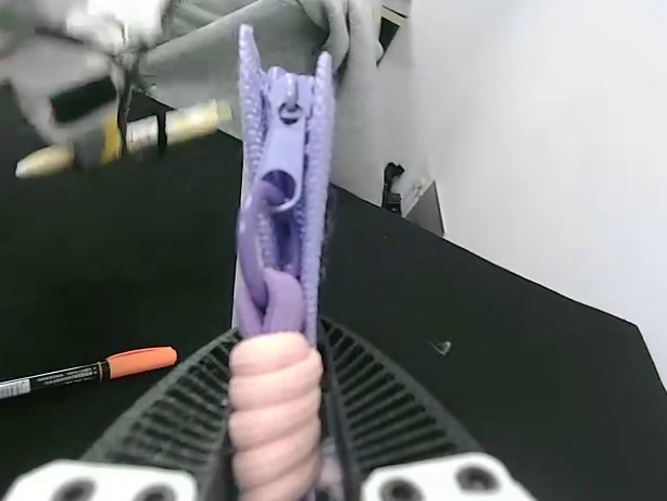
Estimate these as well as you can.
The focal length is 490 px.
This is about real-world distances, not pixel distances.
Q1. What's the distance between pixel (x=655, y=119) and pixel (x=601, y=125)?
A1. ~10.4 cm.

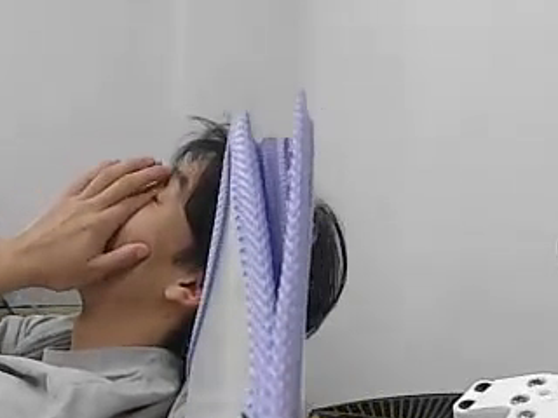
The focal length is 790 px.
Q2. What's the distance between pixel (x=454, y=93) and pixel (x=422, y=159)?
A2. ~14.1 cm.

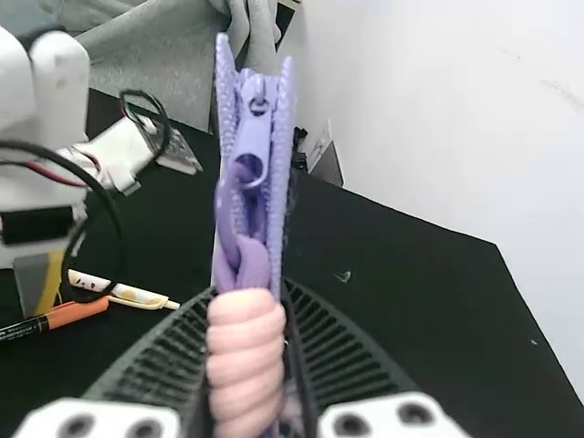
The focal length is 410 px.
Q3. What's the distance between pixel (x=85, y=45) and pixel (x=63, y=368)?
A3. ~39.2 cm.

